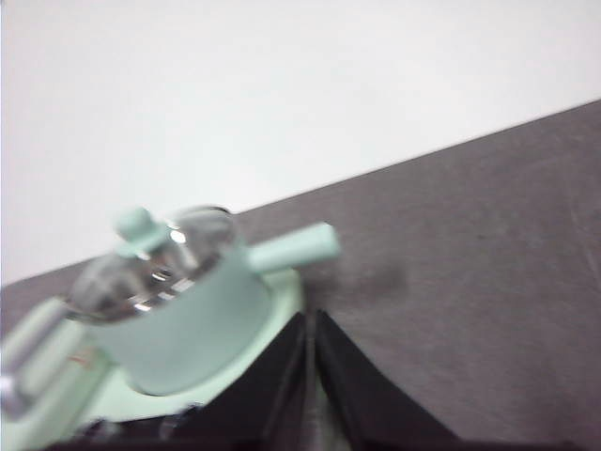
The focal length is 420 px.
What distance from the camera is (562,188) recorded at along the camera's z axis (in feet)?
1.62

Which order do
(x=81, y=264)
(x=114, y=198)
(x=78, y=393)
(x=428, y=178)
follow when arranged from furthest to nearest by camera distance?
(x=81, y=264)
(x=114, y=198)
(x=428, y=178)
(x=78, y=393)

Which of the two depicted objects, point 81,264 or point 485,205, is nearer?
point 485,205

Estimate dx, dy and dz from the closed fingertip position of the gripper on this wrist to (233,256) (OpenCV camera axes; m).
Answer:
(-0.064, -0.002, 0.235)

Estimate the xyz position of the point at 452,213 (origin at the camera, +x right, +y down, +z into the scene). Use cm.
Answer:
(18.2, -1.3, 53.7)

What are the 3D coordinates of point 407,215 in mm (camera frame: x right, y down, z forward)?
(134, -11, 574)

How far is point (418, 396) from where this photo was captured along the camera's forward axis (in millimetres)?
328

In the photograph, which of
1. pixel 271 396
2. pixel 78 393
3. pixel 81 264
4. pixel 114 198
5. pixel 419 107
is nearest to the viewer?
pixel 271 396

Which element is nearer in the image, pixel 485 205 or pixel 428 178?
pixel 485 205

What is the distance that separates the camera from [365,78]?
0.69 meters

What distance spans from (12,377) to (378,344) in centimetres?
30.9

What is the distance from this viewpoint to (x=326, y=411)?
105 millimetres

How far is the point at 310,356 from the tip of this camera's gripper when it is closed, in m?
0.30

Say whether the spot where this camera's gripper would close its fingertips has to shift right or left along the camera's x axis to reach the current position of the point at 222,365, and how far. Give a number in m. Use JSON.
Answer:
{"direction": "left", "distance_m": 0.072}

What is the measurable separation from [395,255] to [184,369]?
0.891 feet

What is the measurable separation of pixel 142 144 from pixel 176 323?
21.84 inches

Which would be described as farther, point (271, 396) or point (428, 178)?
point (428, 178)

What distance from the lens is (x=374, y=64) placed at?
0.68 meters

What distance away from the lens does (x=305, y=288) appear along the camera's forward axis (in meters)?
0.51

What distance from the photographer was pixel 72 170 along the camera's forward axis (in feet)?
2.72

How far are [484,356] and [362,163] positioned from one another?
47.2 cm

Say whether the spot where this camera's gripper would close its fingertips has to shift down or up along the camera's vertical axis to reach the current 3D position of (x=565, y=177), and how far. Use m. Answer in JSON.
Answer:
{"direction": "up", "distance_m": 0.086}

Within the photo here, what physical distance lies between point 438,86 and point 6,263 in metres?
0.98

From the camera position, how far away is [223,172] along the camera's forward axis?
2.612 feet

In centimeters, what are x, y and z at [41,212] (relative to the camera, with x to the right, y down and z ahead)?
(-55.2, -2.3, 88.3)

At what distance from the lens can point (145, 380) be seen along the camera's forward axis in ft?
1.16

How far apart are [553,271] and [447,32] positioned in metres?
0.42
